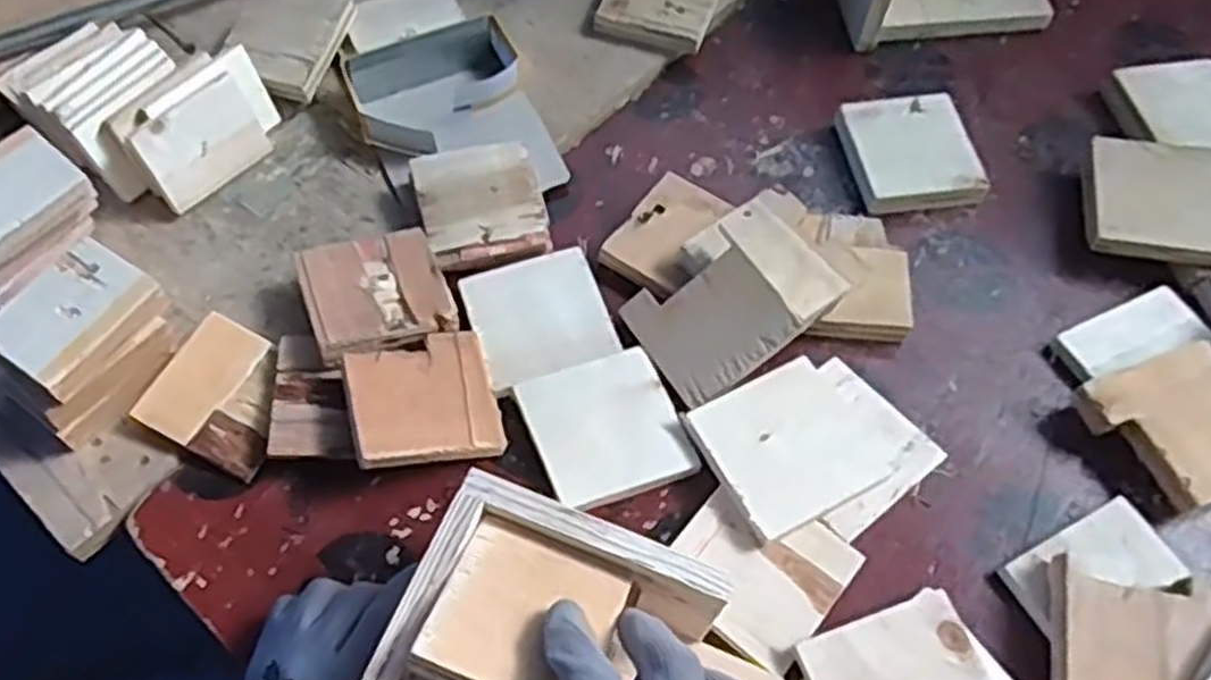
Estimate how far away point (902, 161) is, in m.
0.655
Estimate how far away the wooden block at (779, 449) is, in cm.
55.3
